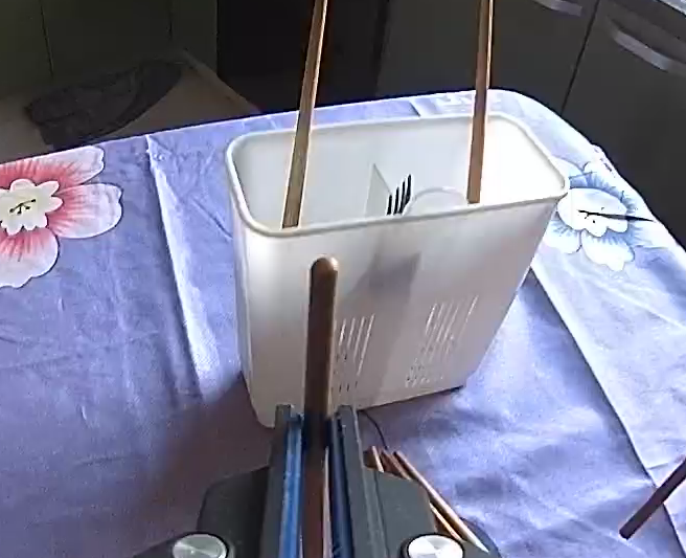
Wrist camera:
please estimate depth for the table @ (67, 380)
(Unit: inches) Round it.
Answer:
14 inches.
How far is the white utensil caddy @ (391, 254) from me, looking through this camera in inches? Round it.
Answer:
10 inches.
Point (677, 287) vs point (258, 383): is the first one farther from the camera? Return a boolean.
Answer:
True
